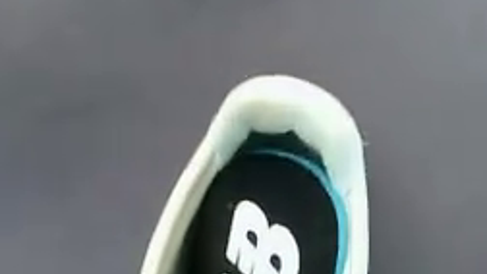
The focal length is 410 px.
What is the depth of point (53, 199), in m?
0.223
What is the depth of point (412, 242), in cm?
22.4
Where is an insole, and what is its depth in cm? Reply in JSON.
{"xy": [267, 242], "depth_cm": 13.7}
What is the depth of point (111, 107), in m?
0.239
